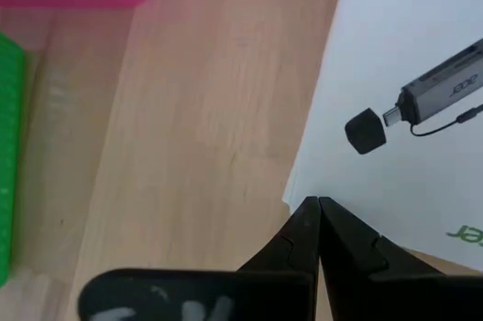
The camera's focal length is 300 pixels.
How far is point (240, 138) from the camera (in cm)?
13.0
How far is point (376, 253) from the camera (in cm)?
6.4
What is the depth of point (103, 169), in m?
0.142
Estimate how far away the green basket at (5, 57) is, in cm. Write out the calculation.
Physical size ≈ 12.0 cm
Opposite edges: (5, 37), (5, 282)
Size in pixels = 282 - 37 = 245 px
Distance = focal length × physical size / size in pixels = 300 × 12.0 / 245 = 14.7 cm
